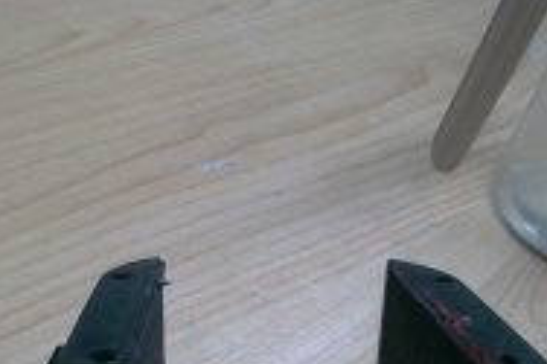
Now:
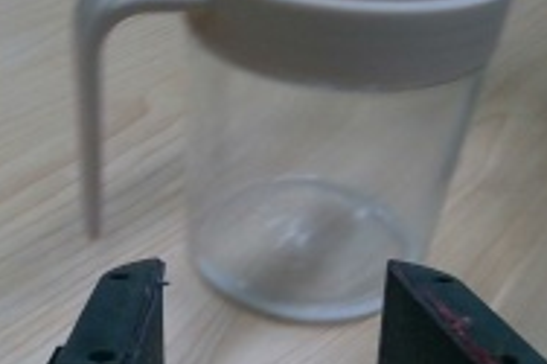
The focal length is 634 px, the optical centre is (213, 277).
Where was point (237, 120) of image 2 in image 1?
out of view
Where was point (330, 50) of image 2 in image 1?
out of view
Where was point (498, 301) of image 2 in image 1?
out of view
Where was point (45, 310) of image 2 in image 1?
[373, 226]
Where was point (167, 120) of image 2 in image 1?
[449, 91]
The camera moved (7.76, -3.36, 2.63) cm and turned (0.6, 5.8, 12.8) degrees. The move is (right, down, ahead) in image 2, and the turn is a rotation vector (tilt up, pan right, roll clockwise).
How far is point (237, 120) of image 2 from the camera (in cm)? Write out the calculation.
Match in image 1: out of view, so can't triangulate
Estimated depth: about 15.7 cm
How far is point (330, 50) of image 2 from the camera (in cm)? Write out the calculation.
Match in image 1: out of view, so can't triangulate
Estimated depth: about 12.9 cm
